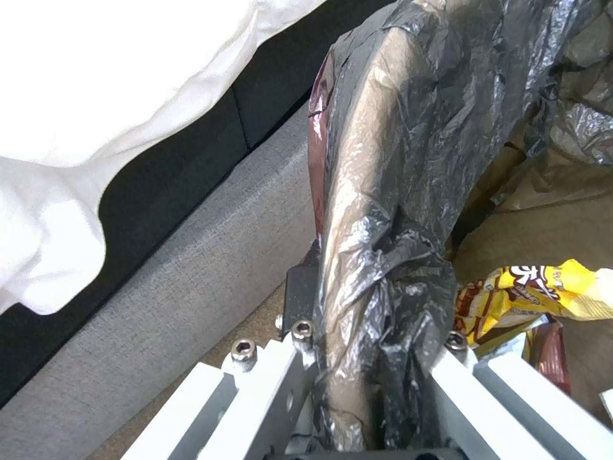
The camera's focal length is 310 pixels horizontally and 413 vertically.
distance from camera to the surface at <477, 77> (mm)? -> About 134 mm
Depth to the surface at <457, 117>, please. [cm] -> About 13.5 cm
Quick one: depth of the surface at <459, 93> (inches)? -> About 5.2 in
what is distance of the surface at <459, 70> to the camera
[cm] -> About 12.7 cm
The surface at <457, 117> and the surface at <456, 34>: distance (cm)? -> About 2.6 cm
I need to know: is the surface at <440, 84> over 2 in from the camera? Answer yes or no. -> Yes
